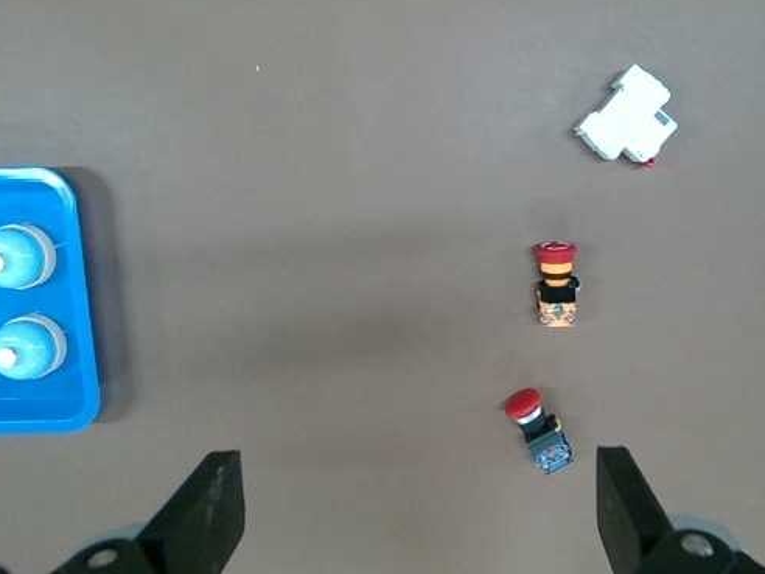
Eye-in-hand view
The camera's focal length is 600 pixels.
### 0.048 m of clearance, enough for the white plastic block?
no

